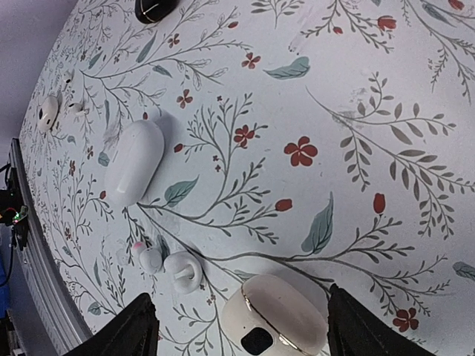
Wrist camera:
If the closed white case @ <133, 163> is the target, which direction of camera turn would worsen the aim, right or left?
right
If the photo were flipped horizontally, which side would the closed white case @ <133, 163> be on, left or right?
right
